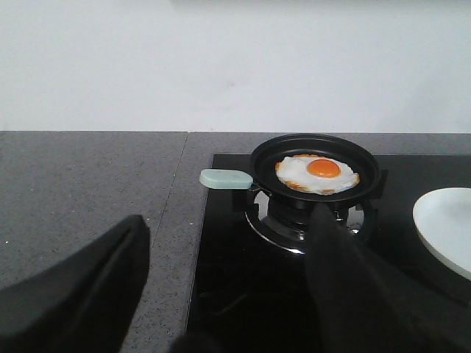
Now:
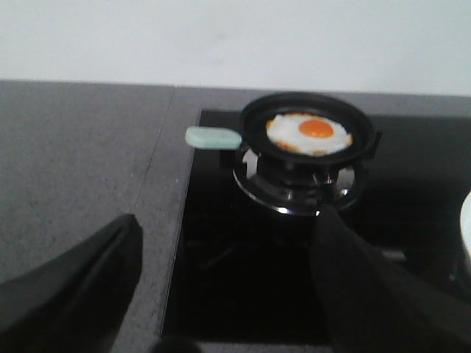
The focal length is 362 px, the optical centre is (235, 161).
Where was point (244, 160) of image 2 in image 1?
[256, 202]
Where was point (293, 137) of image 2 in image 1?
[302, 177]
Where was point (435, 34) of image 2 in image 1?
[435, 75]
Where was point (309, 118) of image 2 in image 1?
[316, 159]
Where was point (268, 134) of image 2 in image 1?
[278, 174]
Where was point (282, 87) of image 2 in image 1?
[290, 129]
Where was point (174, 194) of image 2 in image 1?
[188, 237]
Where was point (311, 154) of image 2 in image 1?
[320, 192]
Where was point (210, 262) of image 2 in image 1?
[225, 305]
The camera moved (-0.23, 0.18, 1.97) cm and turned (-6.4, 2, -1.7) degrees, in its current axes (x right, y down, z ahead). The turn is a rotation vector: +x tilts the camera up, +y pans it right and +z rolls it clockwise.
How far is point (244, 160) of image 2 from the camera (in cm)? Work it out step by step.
Match in image 1: (256, 202)
Lens distortion: small
Corrected for the turn = (256, 202) rotated by (6.4, -2, 1.7) degrees = (243, 162)
Parallax in y = 162 − 160 = 2 px, too small to triangulate
Estimated depth ≈ 49.9 cm
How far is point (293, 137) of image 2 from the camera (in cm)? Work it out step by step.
Match in image 1: (302, 177)
Lens distortion: small
Corrected for the turn = (302, 177) rotated by (6.4, -2, 1.7) degrees = (289, 138)
Parallax in x = 289 − 293 = -4 px, too small to triangulate
Estimated depth ≈ 44.6 cm
